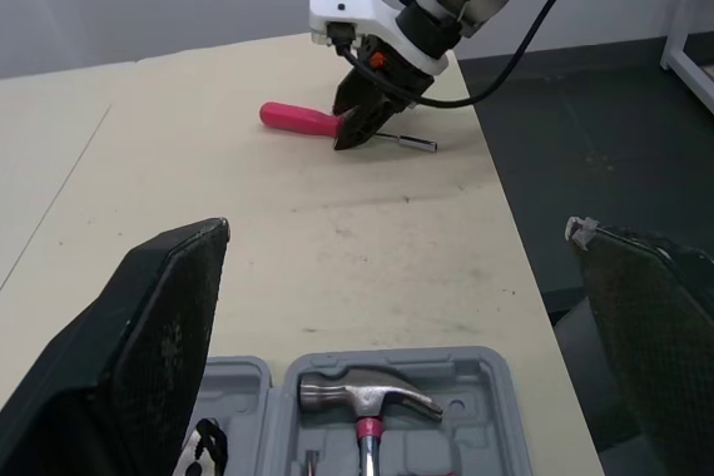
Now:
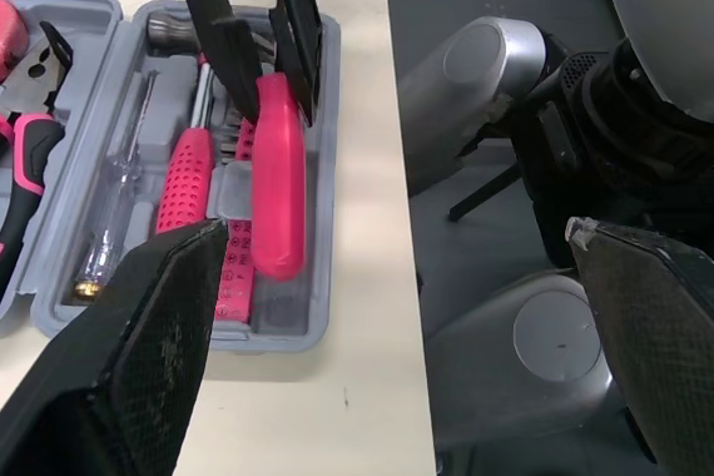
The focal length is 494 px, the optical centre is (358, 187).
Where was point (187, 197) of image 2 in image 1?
out of view
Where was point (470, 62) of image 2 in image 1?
hidden
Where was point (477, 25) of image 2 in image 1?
hidden
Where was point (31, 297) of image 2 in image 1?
out of view
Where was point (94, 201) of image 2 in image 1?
out of view
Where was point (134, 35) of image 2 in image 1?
[287, 410]
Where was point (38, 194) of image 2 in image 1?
out of view
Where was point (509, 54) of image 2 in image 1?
hidden
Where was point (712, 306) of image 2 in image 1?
on the gripper
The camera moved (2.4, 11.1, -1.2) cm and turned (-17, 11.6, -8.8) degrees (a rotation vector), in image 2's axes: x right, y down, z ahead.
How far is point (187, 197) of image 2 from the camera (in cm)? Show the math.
Same point in image 1: out of view, so can't triangulate
Estimated depth ≈ 22.3 cm
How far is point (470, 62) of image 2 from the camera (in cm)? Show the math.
Same point in image 1: hidden, so can't triangulate
Estimated depth ≈ 40.5 cm
